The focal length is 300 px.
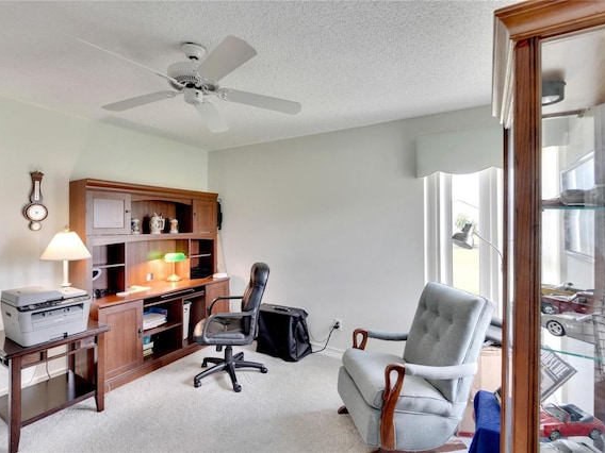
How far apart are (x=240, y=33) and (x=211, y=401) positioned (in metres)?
2.55

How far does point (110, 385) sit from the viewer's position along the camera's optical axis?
2524 millimetres

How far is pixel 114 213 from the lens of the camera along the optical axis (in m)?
2.82

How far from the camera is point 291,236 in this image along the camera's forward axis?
140 inches

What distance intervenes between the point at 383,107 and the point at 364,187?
2.60ft

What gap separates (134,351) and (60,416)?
0.64m

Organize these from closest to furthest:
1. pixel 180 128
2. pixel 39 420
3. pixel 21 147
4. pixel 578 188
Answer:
pixel 578 188 → pixel 39 420 → pixel 21 147 → pixel 180 128

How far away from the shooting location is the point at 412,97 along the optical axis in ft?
7.81

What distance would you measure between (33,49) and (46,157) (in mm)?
1248

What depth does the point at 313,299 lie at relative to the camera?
341 centimetres

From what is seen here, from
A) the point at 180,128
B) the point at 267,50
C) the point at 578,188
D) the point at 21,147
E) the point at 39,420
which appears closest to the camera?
the point at 578,188

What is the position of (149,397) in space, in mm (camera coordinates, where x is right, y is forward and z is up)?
(-1229, 2446, -1375)

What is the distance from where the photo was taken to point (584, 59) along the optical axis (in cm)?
84

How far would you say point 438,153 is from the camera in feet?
8.67

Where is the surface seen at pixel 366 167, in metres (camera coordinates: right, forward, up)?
(0.65, 3.07, 0.60)

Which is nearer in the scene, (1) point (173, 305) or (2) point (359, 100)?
(2) point (359, 100)

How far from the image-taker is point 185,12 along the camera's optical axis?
4.63 feet

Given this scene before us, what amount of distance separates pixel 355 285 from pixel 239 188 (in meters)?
1.93

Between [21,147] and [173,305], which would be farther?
[173,305]

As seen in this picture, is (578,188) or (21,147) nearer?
(578,188)

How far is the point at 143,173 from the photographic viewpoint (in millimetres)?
3425

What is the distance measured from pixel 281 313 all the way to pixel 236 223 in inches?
54.7

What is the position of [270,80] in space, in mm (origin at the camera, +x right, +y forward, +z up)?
(-222, 2081, 1004)
